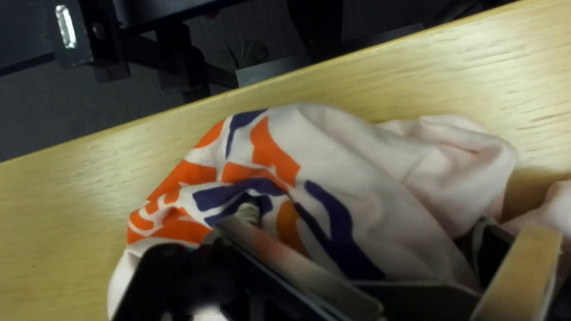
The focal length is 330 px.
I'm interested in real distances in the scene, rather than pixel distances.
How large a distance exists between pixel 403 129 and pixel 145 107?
1.123m

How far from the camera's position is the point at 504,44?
14.4 centimetres

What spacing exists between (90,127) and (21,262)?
3.651 ft

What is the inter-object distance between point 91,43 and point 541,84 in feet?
0.669

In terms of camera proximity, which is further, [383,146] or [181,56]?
[181,56]

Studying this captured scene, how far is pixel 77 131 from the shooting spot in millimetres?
1183

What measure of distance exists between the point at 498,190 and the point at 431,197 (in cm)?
2.7

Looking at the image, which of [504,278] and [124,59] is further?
[124,59]

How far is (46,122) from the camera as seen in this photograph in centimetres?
119.4

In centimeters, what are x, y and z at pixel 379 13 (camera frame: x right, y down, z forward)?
(25.8, -40.2, 91.5)

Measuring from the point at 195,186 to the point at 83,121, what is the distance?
4.014 feet

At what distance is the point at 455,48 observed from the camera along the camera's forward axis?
0.484 feet

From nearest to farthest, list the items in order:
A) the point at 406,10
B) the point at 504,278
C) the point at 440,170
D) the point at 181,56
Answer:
the point at 504,278
the point at 440,170
the point at 181,56
the point at 406,10

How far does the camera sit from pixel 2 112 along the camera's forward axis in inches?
48.18

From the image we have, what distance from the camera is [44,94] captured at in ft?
3.863

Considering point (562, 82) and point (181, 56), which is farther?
point (181, 56)

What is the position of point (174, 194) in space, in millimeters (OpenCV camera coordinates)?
(-52, 16, 158)

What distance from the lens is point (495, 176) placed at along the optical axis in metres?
0.132

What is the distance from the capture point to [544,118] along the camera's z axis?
14.7 centimetres

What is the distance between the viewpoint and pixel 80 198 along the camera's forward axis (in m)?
0.192

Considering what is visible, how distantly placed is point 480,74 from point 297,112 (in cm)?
8.3

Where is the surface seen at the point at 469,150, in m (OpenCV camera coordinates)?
(0.078, -0.004, 0.141)

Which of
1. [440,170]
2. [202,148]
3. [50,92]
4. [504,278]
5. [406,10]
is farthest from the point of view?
[50,92]
